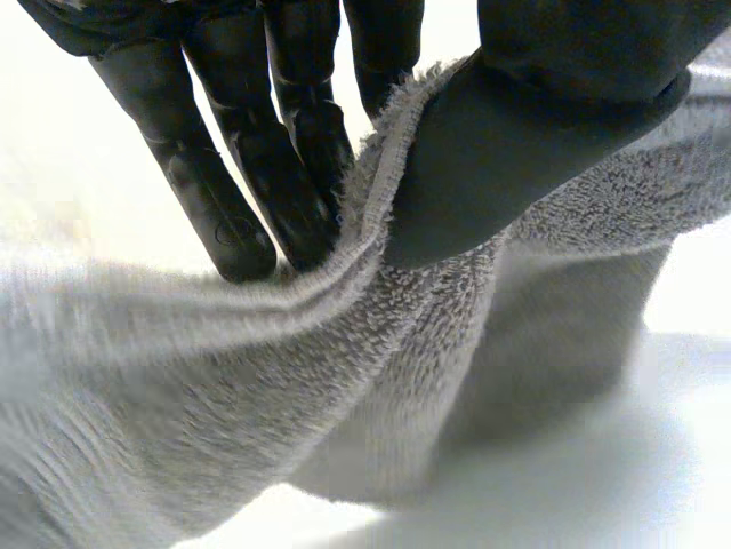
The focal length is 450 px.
I want to know how far the spot at (128, 134) is from the camera.
=> The camera sees the spot at (128, 134) at a depth of 585 millimeters.
Determine whether the spot at (94, 166) is positioned at a distance of less than 300 millimeters from the camera.
=> no
What distance separates the spot at (128, 134) from the spot at (94, 166)?
=> The direct distance between the spot at (128, 134) and the spot at (94, 166) works out to 60 millimeters.
Give the 3D distance separating the spot at (40, 117) and the spot at (75, 195).
=> The estimated distance from the spot at (75, 195) to the spot at (40, 117) is 103 millimeters.
How far do you reckon the spot at (21, 223) is from the spot at (70, 184)?
=> A string stretched from the spot at (21, 223) to the spot at (70, 184) would measure 72 millimeters.
Need depth of the spot at (75, 195) from the camera.
=> In this image, the depth of the spot at (75, 195) is roughly 559 millimeters.
The spot at (40, 117): more than 1300 millimeters from the lens or not?
=> no
